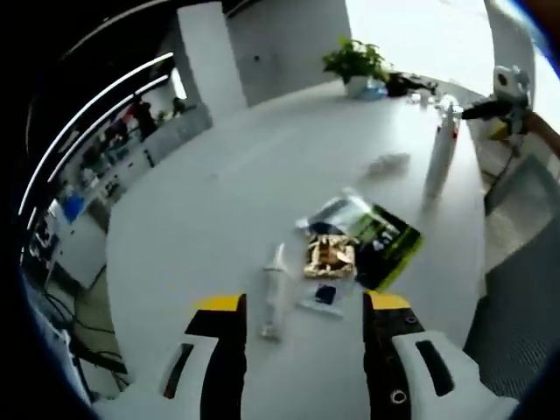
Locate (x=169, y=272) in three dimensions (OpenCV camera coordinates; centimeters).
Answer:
(-23.1, 10.2, 26.1)

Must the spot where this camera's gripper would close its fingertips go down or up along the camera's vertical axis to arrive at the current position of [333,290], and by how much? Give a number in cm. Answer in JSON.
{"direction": "down", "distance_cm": 3.8}

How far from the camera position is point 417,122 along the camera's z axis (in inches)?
20.53

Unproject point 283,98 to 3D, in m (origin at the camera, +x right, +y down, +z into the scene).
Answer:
(-0.098, -0.767, 1.045)

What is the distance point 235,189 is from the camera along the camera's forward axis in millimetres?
388

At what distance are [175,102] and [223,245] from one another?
440.6 centimetres

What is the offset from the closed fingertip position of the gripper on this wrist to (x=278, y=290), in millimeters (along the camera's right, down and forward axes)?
(-20, 33, 67)

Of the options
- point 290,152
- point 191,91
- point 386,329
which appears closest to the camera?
point 386,329

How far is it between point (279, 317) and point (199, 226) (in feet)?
0.819

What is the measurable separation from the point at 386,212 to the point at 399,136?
0.327 metres

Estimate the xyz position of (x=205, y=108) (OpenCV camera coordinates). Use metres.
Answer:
(-0.565, -0.645, 0.879)

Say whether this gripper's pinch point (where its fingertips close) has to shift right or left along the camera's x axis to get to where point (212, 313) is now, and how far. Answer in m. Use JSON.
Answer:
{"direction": "left", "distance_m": 0.044}

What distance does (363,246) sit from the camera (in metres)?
0.237

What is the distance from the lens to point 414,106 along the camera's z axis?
2.205 feet

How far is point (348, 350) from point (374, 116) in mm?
700

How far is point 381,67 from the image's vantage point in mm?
684

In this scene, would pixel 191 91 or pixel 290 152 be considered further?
pixel 191 91

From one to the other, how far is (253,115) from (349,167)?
72.2cm

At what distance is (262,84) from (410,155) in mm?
3023

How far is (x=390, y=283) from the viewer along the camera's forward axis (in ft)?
0.642

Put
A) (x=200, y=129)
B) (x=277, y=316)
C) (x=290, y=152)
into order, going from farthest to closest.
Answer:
(x=200, y=129) → (x=290, y=152) → (x=277, y=316)

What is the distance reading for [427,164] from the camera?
340 mm

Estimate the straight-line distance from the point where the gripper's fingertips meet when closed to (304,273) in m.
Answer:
0.103

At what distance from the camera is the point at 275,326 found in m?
0.165

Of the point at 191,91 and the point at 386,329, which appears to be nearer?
the point at 386,329

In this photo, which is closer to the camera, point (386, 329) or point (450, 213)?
point (386, 329)

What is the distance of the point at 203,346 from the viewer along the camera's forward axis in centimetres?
5.5
